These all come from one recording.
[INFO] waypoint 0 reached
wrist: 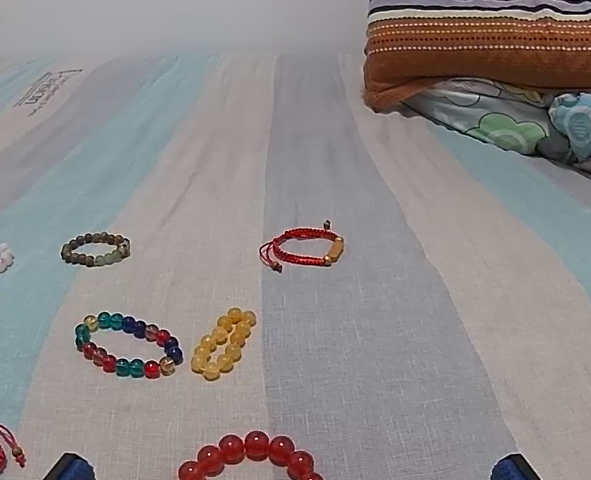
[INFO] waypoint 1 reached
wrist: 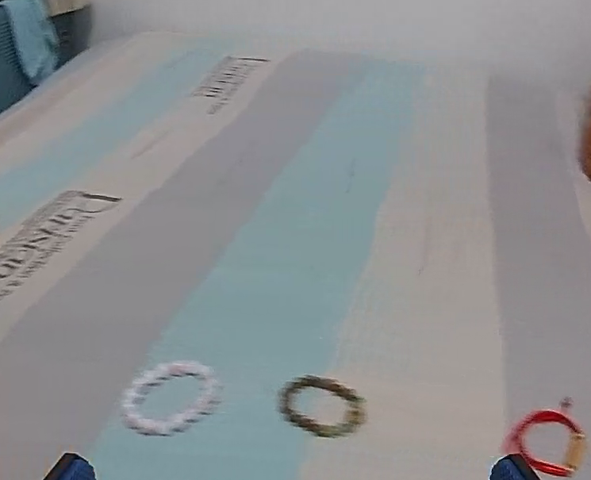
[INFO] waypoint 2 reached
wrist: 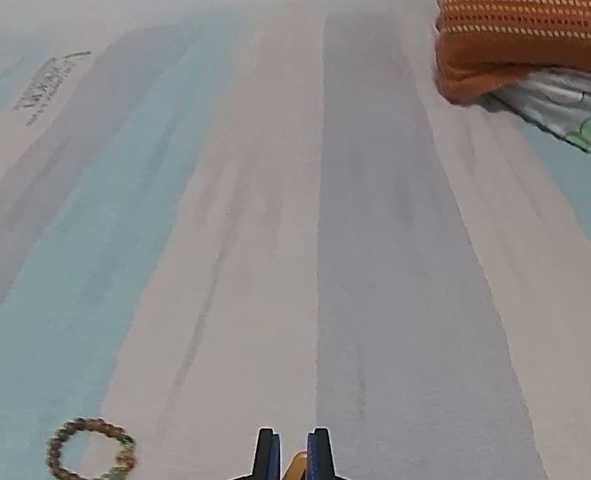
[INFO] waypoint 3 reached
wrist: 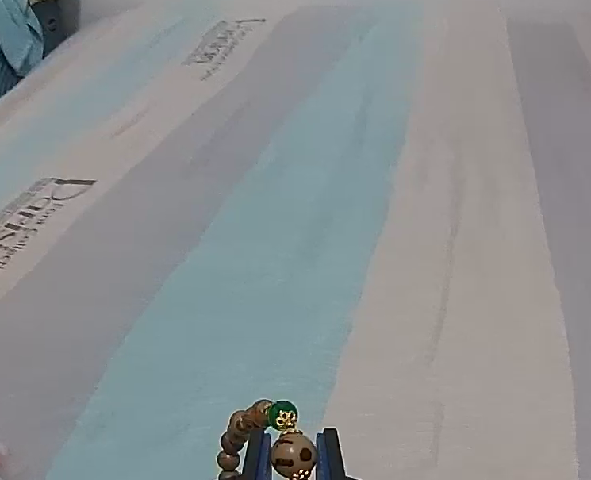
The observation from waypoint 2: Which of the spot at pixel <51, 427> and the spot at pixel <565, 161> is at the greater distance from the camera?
the spot at pixel <565, 161>
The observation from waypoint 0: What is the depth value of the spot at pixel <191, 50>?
1.23 m
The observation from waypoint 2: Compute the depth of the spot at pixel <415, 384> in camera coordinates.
0.31 m
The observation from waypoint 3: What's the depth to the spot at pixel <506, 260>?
0.36 m
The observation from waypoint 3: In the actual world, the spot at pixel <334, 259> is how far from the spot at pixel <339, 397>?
0.13 m
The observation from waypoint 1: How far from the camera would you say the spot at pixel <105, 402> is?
0.35 m
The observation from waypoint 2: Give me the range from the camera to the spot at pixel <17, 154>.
0.65 m
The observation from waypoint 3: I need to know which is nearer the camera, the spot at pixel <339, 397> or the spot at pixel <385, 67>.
the spot at pixel <339, 397>
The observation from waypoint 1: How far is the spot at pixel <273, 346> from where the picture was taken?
0.40 m
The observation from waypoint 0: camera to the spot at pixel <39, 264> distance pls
0.38 m
